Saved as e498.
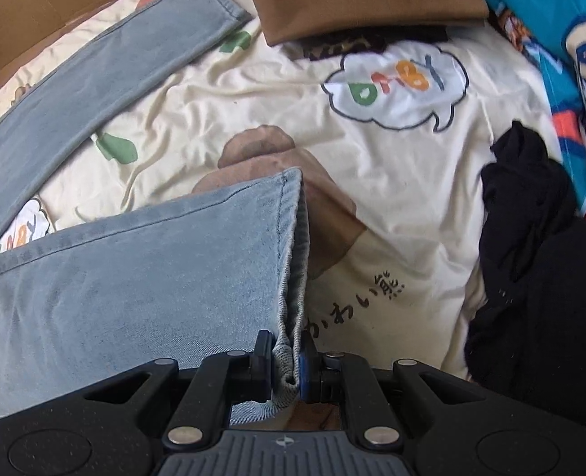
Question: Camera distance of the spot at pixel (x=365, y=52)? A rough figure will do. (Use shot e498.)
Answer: Roughly 34 centimetres.

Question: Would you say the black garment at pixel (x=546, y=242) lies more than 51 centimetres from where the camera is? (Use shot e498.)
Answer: No.

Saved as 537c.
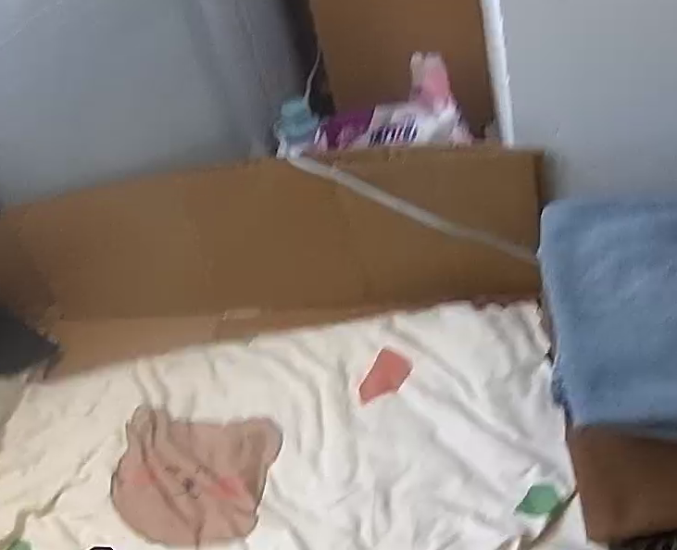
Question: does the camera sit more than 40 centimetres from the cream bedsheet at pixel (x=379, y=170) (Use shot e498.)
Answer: No.

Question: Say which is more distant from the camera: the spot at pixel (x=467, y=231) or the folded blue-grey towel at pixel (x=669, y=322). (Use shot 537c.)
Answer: The spot at pixel (x=467, y=231).

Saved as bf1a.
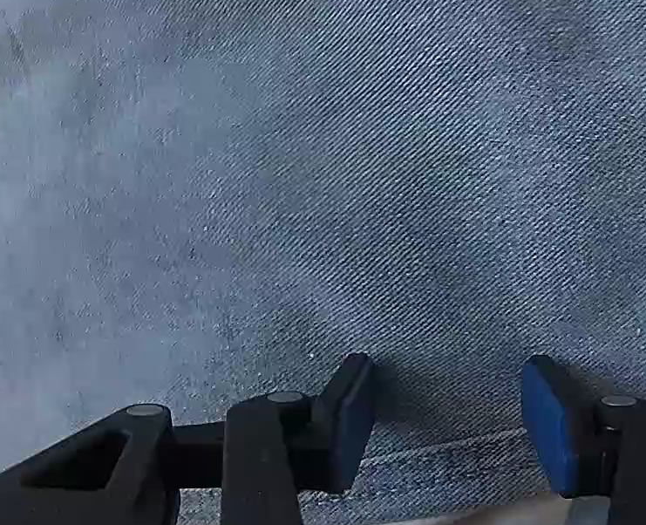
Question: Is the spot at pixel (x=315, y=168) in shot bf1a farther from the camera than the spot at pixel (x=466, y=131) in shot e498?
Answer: No.

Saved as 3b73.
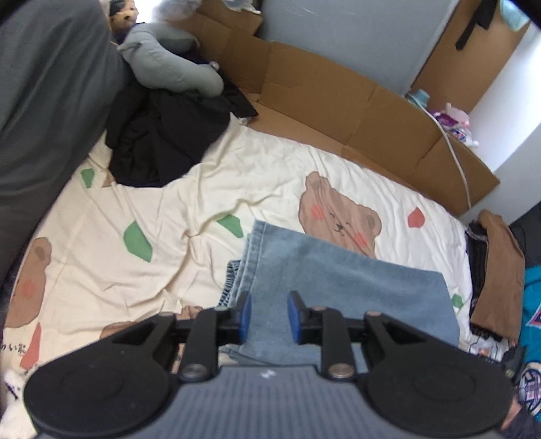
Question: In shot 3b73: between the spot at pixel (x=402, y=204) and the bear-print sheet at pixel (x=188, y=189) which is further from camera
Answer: The spot at pixel (x=402, y=204).

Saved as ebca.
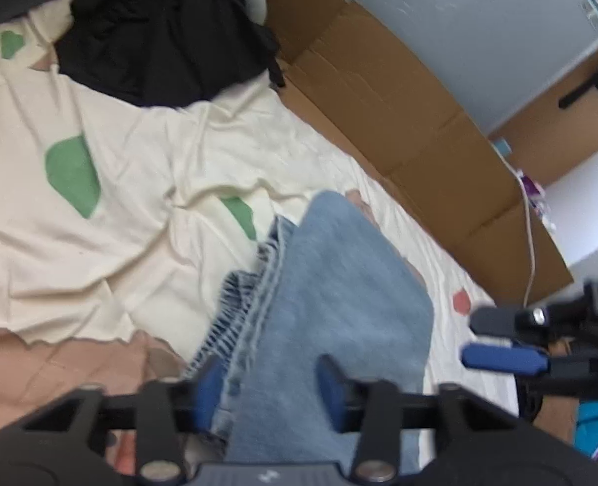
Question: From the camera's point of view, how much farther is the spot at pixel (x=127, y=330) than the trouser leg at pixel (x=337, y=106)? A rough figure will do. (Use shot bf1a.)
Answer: Roughly 3 centimetres.

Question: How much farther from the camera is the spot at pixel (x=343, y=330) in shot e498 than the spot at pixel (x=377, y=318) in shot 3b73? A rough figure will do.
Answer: 20 centimetres.

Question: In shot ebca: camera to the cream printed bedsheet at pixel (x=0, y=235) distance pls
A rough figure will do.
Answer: Roughly 20 centimetres.

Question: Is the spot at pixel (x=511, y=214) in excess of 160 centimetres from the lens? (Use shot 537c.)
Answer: No.

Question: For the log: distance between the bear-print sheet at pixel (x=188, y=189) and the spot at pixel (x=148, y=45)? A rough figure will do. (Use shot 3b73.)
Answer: Roughly 34 centimetres.

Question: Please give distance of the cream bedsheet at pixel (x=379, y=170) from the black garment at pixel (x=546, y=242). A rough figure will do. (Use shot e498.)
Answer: Roughly 18 centimetres.

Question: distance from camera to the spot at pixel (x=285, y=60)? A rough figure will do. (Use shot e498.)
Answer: Roughly 35 centimetres.

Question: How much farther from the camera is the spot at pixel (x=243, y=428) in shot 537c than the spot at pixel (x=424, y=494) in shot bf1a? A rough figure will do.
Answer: 64 centimetres.

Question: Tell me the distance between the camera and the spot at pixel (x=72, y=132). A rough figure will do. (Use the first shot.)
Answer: Roughly 39 centimetres.

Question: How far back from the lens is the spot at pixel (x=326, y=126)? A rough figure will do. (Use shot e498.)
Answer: Roughly 33 centimetres.

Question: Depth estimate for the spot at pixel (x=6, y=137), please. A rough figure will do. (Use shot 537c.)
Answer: Roughly 91 centimetres.

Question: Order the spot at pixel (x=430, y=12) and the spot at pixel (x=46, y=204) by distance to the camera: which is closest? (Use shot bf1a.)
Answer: The spot at pixel (x=430, y=12).

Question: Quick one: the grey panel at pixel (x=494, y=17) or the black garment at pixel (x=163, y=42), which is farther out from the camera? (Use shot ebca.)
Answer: The grey panel.

